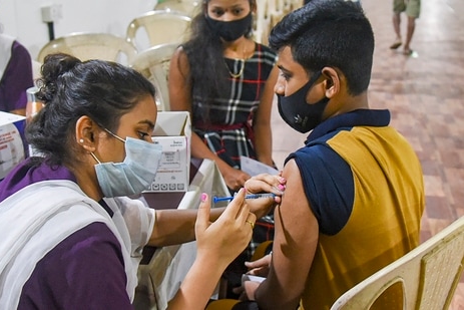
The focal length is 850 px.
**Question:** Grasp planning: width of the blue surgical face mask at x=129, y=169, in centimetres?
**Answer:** about 14.9 centimetres

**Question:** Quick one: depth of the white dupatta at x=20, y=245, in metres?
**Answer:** about 1.457 metres

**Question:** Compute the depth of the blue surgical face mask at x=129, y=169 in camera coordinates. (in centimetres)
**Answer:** about 169.0 centimetres

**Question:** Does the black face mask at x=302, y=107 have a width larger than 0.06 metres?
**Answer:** yes

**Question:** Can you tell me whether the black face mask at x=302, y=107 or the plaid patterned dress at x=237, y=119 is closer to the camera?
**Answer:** the black face mask

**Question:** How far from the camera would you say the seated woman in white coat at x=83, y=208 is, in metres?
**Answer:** about 1.508 metres

